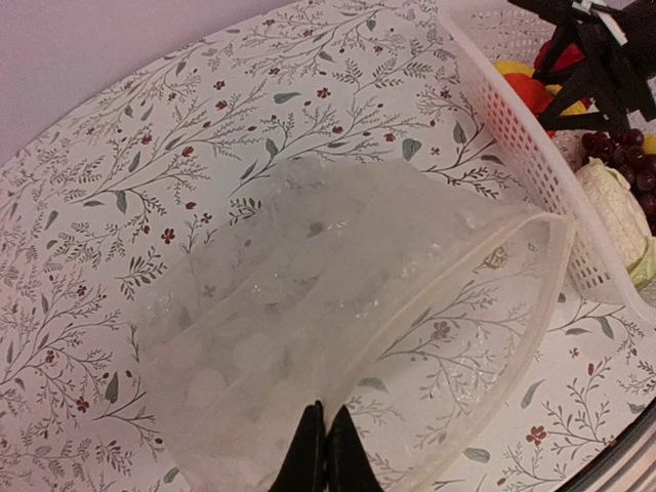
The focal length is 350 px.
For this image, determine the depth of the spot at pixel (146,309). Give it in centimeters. 31.1 centimeters.
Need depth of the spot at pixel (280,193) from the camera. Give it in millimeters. 339 millimeters.
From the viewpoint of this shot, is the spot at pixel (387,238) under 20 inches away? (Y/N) Y.
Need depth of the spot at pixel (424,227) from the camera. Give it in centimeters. 30.4 centimeters.
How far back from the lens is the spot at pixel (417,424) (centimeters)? 24.9 centimeters.
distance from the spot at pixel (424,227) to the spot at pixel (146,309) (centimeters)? 27.8 centimeters.
